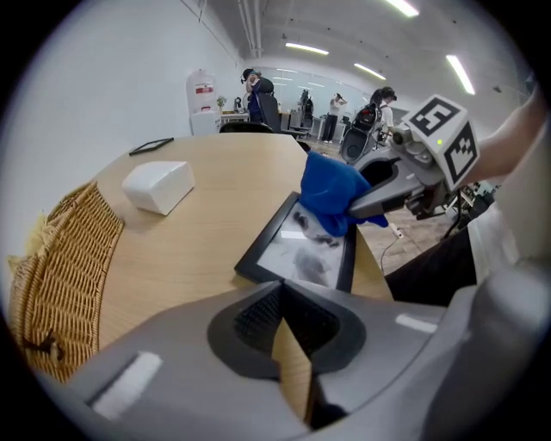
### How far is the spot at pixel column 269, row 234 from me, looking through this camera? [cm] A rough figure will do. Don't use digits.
Fifteen centimetres.

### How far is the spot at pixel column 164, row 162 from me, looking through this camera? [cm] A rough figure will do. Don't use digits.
Eighteen centimetres.

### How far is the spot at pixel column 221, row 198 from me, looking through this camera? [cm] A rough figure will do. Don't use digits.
Twenty centimetres.

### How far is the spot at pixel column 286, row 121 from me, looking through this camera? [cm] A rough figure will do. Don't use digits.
Three hundred forty-five centimetres.

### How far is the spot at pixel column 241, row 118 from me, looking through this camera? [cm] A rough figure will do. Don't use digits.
One hundred seventy-one centimetres.

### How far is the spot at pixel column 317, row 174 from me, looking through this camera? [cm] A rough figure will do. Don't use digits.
Fifteen centimetres.

